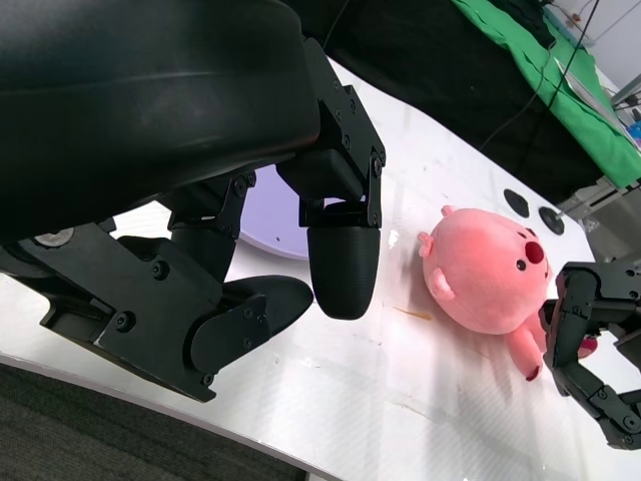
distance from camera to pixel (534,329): 37.3 centimetres
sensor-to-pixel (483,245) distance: 33.9 centimetres
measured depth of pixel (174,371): 8.4 centimetres
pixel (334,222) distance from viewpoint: 13.3 centimetres
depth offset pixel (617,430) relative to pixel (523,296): -10.6 centimetres
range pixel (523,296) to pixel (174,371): 31.8 centimetres
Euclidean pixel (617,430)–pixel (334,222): 22.2 centimetres
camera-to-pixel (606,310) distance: 24.1 centimetres
